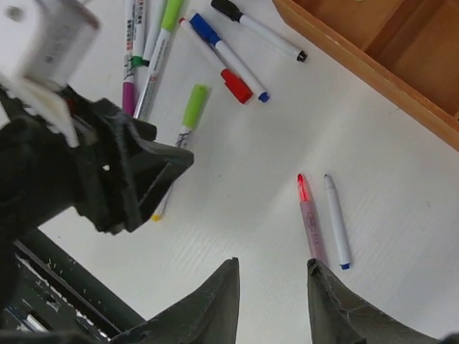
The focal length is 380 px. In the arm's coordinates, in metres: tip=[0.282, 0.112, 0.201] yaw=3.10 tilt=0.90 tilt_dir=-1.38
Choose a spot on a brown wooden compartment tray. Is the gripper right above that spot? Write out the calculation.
Brown wooden compartment tray: at (381, 33)
Spot straight below the gripper: (334, 237)
Offset right in the image ≈ 0.040 m
Offset up in the image ≈ 0.161 m
Image right, in the arm's axes = (cos(yaw), sin(yaw)) = (cos(3.10), sin(3.10)) = (-0.999, 0.042)
Image up, in the arm's axes = (-sin(yaw), cos(yaw)) = (-0.042, -0.999)
Move = offset right × image right + offset up × image up = 0.040 × (-0.999, 0.042) + 0.161 × (-0.042, -0.999) = (-0.047, -0.159) m
Target = tip + move = (0.282, 0.112) + (-0.047, -0.159) = (0.235, -0.047) m
Distance to move = √((-0.047)² + (-0.159)²) = 0.166 m
Lined up (within 0.02 m)? 0.166 ≥ 0.02, so no
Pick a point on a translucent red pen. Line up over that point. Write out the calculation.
Translucent red pen: at (307, 202)
Spot straight below the gripper: (334, 237)
Offset right in the image ≈ -0.023 m
Offset up in the image ≈ 0.029 m
Image right, in the arm's axes = (cos(yaw), sin(yaw)) = (cos(3.10), sin(3.10)) = (-0.999, 0.042)
Image up, in the arm's axes = (-sin(yaw), cos(yaw)) = (-0.042, -0.999)
Move = offset right × image right + offset up × image up = -0.023 × (-0.999, 0.042) + 0.029 × (-0.042, -0.999) = (0.022, -0.030) m
Target = tip + move = (0.282, 0.112) + (0.022, -0.030) = (0.304, 0.082) m
Distance to move = √(0.022² + (-0.030)²) = 0.037 m
Lined up already (within 0.02 m)? 0.037 ≥ 0.02, so no
